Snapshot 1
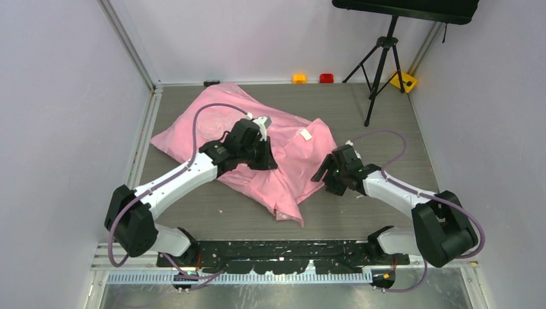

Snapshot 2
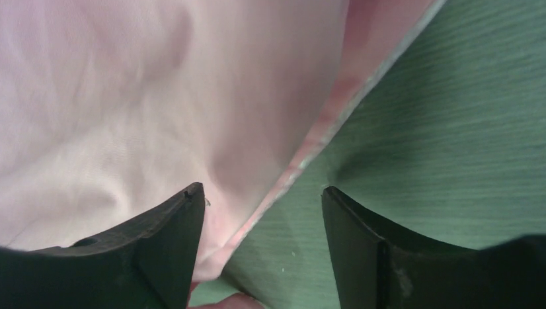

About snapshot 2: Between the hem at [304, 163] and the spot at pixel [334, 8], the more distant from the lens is the hem at [304, 163].
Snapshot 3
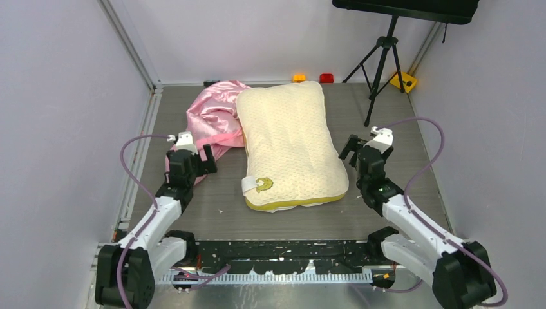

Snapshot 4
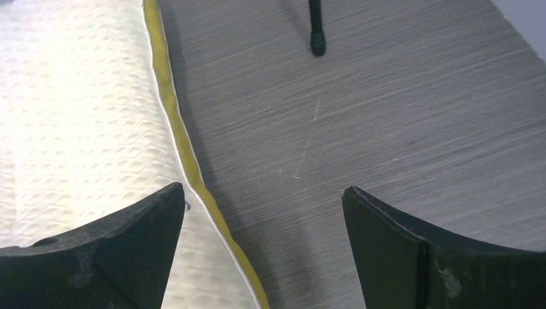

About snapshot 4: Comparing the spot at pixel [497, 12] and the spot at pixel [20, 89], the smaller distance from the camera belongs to the spot at pixel [20, 89].
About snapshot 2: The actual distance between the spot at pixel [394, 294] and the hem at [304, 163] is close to 9 cm.
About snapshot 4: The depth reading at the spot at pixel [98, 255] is 7 cm.
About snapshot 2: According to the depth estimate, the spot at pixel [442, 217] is 13 cm from the camera.
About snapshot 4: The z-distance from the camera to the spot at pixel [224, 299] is 19 cm.
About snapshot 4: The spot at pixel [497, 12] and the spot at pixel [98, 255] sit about 44 cm from each other.
